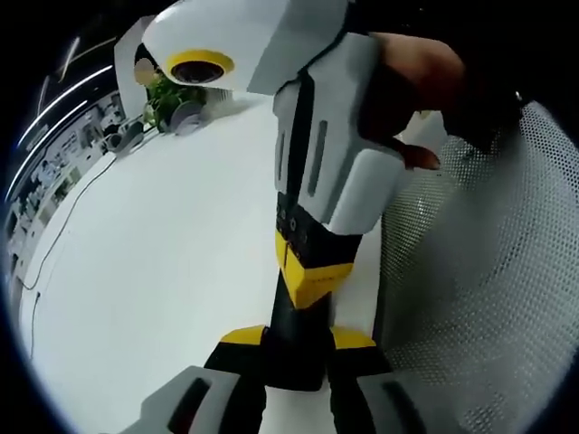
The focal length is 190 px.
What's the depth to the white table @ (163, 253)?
167 millimetres
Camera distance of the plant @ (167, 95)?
355 millimetres
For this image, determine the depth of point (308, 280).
81 millimetres
